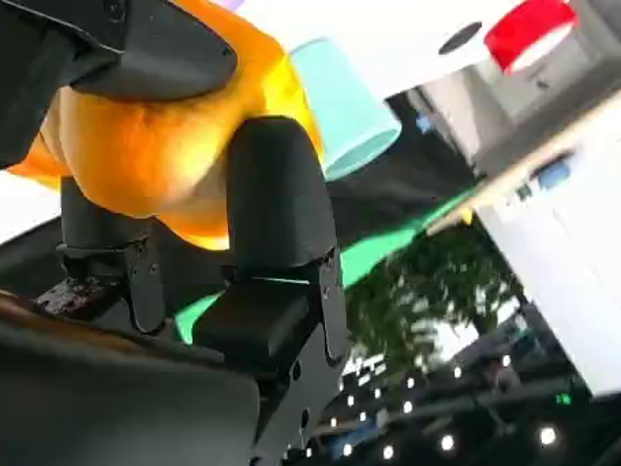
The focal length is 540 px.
> How far does the teal mug at [344, 111] lie from the point of view of this shot? Report lengths in m. Roughly is fine. Tell me briefly.
Estimated at 0.4 metres.
> Range to the spot at [492, 440]? Report lengths in m. Roughly is fine. Tell me briefly.
Somewhere near 4.3 metres.
> Depth reading at the spot at [466, 110]? Report lengths in m. Roughly is fine. Tell me briefly.
Roughly 2.2 metres from the viewpoint.
> Need depth of the spot at [356, 178] from the camera. Report lengths in m. Roughly is fine. Tell me briefly.
It's 1.0 metres away.
> Quick one: depth of the spot at [608, 446]? Report lengths in m. Roughly is fine. Tell me briefly.
That's 3.8 metres.
